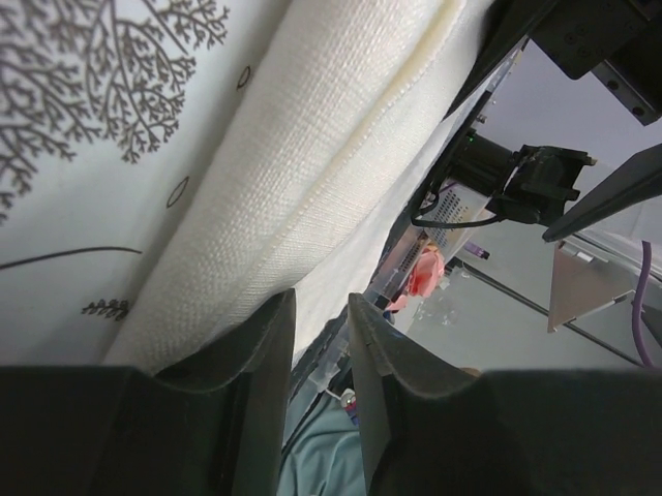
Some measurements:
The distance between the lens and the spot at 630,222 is 15.6 inches.
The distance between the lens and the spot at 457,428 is 1.4 inches.
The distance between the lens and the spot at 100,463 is 1.2 inches.
